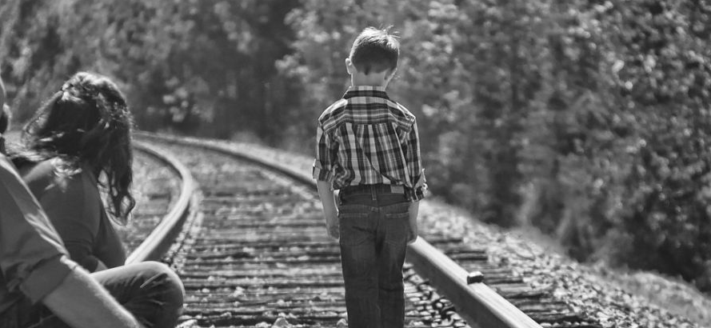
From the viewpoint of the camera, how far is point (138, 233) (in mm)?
20699

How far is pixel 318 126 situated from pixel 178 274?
22.0 ft

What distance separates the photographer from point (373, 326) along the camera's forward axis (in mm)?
9308

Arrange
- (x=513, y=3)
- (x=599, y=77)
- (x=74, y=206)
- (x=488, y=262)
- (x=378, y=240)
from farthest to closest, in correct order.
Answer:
(x=513, y=3)
(x=599, y=77)
(x=488, y=262)
(x=378, y=240)
(x=74, y=206)

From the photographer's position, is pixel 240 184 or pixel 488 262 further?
pixel 240 184

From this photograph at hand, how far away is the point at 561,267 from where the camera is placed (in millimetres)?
17327

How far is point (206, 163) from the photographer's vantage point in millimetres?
43868

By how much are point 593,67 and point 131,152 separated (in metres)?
39.1

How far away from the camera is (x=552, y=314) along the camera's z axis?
12.3 metres

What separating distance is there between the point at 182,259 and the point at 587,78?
2942 cm

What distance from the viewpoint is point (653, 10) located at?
3461 cm

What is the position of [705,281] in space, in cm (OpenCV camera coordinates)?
(467, 156, 2897)

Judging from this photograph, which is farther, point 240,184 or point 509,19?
point 509,19

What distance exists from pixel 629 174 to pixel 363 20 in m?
34.4

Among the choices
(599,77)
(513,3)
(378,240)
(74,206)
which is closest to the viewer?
(74,206)

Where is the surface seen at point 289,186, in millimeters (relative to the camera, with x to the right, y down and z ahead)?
(-941, 316, 31209)

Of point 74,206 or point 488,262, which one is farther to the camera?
point 488,262

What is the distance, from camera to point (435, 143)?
58616 millimetres

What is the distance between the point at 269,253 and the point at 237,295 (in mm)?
3925

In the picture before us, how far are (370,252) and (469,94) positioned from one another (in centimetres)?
4387

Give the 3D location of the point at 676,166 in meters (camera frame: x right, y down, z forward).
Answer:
(4.81, 0.03, 32.56)

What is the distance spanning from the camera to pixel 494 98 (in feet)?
172

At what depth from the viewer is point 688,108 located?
3183 cm
